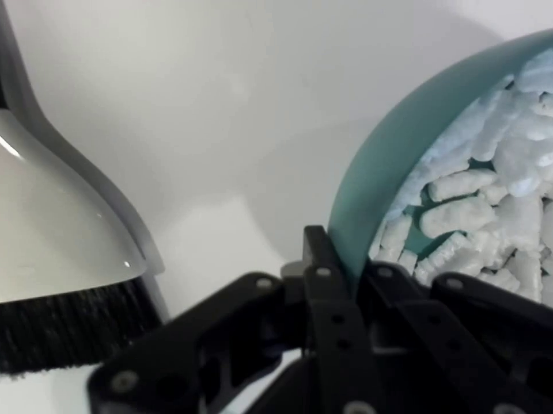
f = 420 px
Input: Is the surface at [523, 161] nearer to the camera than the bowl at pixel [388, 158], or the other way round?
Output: The bowl at pixel [388, 158]
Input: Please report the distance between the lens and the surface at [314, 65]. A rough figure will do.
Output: 253 millimeters
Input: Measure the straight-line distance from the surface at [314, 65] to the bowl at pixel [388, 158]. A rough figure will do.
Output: 145 millimeters
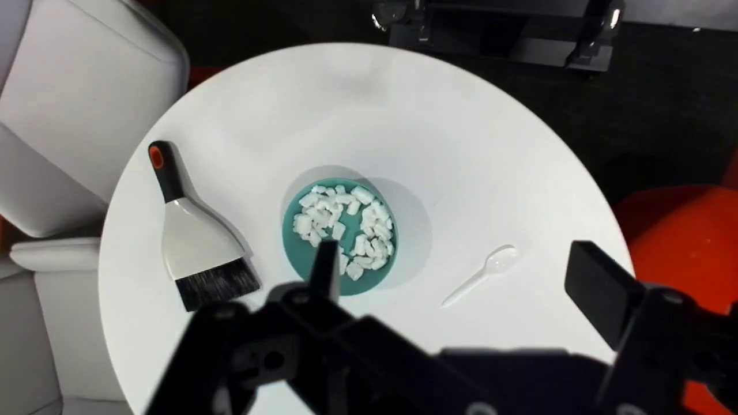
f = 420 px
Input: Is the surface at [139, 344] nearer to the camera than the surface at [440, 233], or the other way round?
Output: The surface at [440, 233]
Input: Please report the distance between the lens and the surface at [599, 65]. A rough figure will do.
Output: 1218 millimeters
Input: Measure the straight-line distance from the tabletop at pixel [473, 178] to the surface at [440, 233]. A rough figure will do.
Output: 94 millimeters
